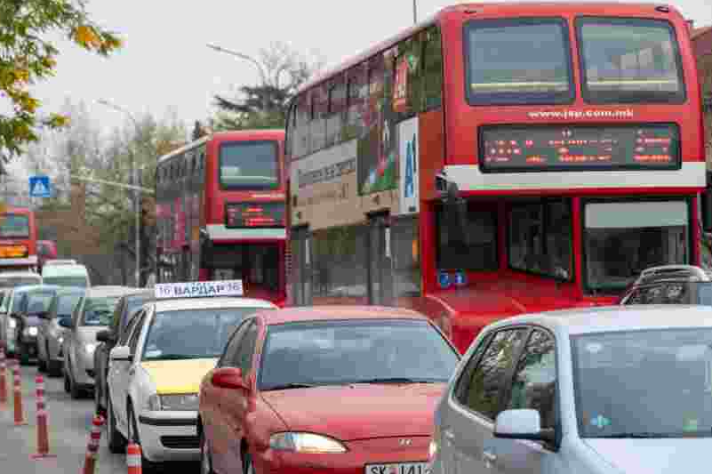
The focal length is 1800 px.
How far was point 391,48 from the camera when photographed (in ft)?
69.0

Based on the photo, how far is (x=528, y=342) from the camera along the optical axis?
7982 mm

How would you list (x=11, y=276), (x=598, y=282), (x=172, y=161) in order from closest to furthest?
1. (x=598, y=282)
2. (x=172, y=161)
3. (x=11, y=276)

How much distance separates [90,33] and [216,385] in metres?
11.9

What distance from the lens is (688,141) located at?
18.3 meters

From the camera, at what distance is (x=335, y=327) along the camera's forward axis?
13010mm

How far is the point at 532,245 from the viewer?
18986 mm

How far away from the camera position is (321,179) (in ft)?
81.5

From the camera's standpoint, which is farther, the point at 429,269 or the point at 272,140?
the point at 272,140

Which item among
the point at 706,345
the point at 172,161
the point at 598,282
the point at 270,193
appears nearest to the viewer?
the point at 706,345

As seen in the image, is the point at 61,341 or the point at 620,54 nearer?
the point at 620,54

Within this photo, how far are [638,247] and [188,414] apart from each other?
5.26 meters

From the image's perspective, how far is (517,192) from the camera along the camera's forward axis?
18291mm

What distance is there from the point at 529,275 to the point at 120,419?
457cm

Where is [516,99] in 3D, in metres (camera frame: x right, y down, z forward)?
(1.64, -1.40, 18.30)

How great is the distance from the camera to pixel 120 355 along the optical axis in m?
16.9

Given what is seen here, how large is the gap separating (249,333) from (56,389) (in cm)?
1867

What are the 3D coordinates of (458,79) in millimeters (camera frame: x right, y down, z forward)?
(1036, -1595, 18263)

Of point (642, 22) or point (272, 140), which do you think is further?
point (272, 140)

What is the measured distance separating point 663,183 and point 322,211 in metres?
7.52

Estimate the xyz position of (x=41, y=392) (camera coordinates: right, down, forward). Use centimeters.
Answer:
(-320, 158, 1829)

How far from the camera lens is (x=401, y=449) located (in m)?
11.2

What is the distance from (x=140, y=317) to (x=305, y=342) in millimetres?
5433
